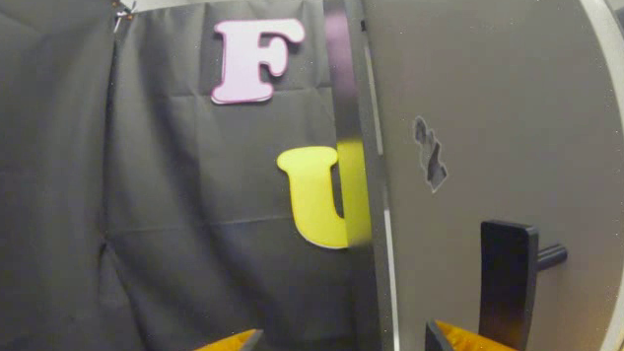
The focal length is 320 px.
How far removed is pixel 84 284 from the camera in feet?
1.681

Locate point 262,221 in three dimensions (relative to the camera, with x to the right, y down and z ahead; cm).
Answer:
(-12.2, 12.8, 76.4)

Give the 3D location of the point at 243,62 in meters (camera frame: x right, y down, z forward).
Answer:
(-0.195, -0.358, 0.821)

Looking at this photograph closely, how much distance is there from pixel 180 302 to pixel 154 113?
55.0cm

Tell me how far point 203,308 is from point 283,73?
2.403 ft

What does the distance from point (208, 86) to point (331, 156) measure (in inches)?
15.68

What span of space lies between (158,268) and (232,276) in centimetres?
18.8

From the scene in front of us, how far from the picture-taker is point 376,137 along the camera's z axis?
0.315m

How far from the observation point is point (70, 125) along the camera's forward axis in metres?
0.575

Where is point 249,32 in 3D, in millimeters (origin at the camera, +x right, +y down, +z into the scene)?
(-190, -479, 833)

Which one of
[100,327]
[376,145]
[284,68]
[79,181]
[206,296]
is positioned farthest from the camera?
[284,68]

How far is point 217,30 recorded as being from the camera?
0.819 metres

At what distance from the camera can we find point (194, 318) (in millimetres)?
681

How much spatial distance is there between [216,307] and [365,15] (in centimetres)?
76.2

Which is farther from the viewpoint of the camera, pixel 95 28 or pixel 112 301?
pixel 95 28

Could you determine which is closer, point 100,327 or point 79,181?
point 100,327

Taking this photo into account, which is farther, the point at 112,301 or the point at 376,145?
the point at 112,301

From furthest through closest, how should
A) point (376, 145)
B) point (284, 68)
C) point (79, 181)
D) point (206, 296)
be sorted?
1. point (284, 68)
2. point (206, 296)
3. point (79, 181)
4. point (376, 145)

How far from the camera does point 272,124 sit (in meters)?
0.809

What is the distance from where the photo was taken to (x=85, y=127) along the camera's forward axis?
24.57 inches

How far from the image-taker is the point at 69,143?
0.567m

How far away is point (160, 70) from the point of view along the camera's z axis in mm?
772

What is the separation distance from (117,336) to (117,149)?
52.3 centimetres
